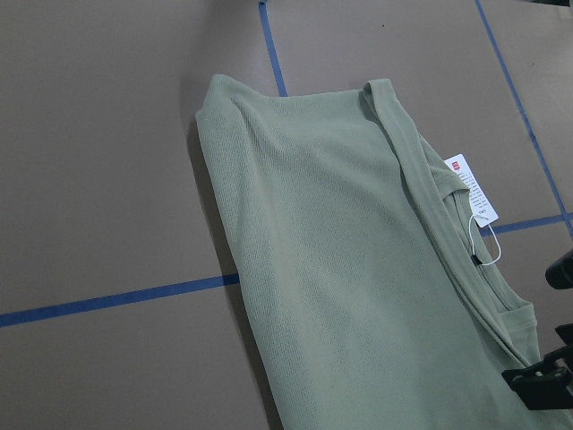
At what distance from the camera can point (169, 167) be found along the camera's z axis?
426mm

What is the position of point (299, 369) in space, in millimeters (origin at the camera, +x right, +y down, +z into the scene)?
(12, 140, 385)

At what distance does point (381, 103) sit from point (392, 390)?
0.352 metres

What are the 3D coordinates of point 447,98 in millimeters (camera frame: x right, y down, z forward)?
(232, -173, 602)

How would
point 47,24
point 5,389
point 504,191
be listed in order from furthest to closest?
point 504,191
point 47,24
point 5,389

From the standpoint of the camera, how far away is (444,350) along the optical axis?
46.0cm

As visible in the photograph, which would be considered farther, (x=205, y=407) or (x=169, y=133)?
(x=169, y=133)

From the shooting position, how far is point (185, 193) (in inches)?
16.63

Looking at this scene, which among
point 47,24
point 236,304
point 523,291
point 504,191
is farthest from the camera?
point 504,191

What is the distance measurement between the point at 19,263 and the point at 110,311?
0.085 m

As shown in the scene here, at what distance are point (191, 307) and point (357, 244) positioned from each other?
19.3 centimetres

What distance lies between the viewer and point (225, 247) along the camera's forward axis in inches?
16.45

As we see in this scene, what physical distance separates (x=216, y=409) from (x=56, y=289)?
172mm

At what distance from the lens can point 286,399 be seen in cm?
37.6

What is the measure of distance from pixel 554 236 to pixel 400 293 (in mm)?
283

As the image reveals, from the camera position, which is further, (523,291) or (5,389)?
(523,291)

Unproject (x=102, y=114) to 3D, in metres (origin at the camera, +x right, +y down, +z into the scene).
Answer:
(-0.186, -0.104, 0.419)

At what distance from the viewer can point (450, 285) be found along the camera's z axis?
19.27 inches

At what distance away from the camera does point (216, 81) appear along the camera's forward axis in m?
0.440

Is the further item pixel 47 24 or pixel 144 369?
pixel 47 24

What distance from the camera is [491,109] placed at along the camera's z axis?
2.059 feet

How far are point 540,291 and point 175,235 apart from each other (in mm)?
466

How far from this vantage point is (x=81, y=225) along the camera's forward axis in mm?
378
